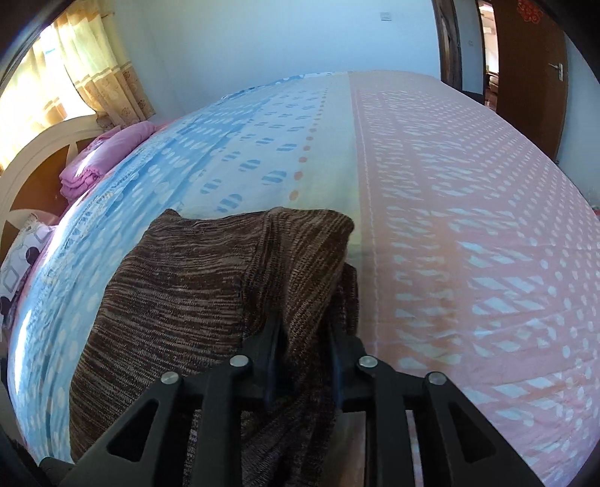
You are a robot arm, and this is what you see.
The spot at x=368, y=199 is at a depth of 19 centimeters.
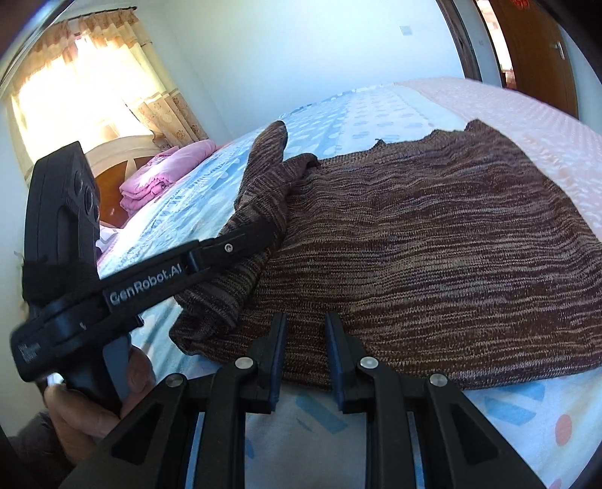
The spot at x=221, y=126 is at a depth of 205 centimeters.
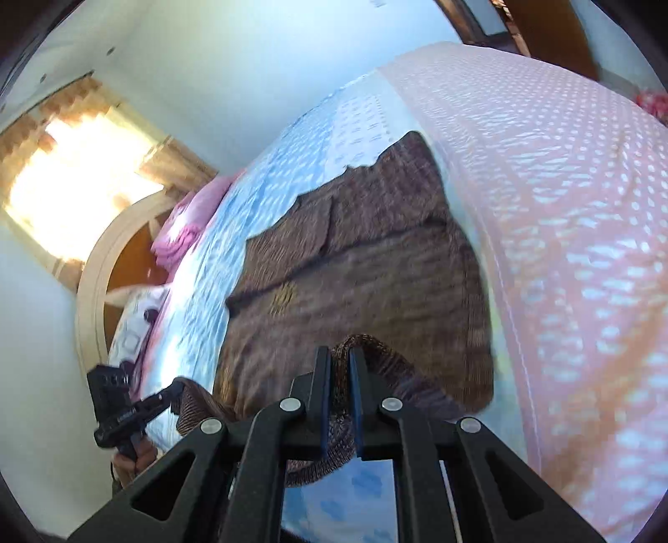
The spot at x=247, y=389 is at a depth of 30 centimeters.
